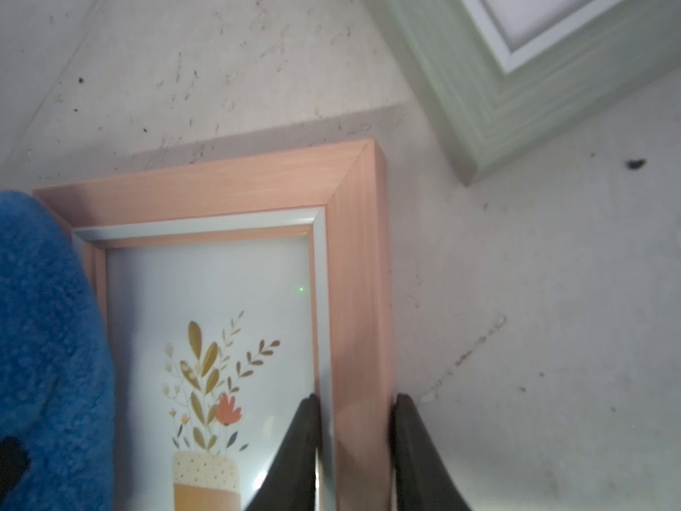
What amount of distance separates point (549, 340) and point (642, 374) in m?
0.024

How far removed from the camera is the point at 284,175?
0.338 feet

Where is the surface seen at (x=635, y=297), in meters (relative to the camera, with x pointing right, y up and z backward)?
(0.084, -0.011, -0.077)

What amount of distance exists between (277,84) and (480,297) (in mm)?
103

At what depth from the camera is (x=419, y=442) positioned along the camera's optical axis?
72 millimetres

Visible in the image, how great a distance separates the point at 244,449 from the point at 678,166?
167 mm

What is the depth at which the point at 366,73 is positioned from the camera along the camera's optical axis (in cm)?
10.0

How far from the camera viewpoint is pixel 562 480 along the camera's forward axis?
84 millimetres

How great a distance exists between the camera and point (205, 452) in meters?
0.122

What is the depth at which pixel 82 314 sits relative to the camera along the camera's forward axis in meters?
0.121

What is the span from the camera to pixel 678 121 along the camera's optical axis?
0.241 ft

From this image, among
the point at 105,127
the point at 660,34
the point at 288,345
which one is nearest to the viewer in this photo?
the point at 660,34

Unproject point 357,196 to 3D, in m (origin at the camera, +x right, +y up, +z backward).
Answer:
(0.006, 0.018, -0.095)

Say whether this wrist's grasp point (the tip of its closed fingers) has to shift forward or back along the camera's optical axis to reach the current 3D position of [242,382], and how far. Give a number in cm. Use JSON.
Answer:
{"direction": "forward", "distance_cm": 2.1}

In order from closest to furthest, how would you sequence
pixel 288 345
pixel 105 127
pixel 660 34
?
1. pixel 660 34
2. pixel 288 345
3. pixel 105 127

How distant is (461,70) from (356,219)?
4.9 cm

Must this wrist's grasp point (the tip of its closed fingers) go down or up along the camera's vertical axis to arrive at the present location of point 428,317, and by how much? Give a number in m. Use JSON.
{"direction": "up", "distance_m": 0.030}

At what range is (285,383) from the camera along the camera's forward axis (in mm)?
111

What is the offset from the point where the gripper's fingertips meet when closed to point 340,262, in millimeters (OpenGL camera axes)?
(-5, 47, -2)

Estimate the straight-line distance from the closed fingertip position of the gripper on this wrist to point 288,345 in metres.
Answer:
0.034

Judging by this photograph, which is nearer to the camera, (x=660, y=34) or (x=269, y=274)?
(x=660, y=34)

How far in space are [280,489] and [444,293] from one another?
0.066 metres

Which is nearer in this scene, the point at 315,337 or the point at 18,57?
the point at 315,337

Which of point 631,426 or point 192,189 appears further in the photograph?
point 192,189

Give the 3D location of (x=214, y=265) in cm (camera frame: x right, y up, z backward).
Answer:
(-5.2, -0.4, -12.2)

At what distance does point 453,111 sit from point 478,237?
0.120ft

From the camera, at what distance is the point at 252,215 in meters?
0.110
